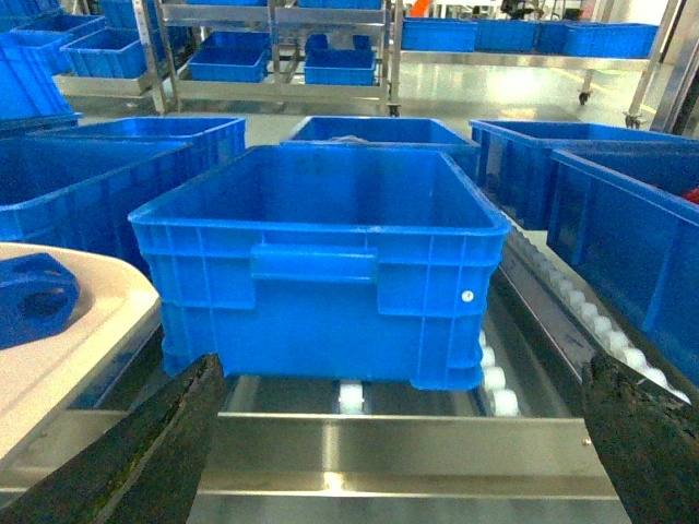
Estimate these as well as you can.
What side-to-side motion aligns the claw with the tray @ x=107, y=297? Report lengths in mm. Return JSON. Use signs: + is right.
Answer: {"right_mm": -195}
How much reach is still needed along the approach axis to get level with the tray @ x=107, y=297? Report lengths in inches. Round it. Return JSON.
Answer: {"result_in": 7}
